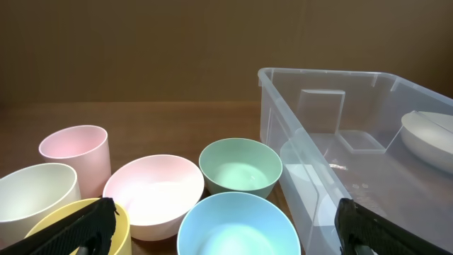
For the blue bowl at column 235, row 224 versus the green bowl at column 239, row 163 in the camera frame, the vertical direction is down.
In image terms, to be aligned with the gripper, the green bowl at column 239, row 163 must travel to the left.
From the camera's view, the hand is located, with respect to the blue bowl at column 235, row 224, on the left.
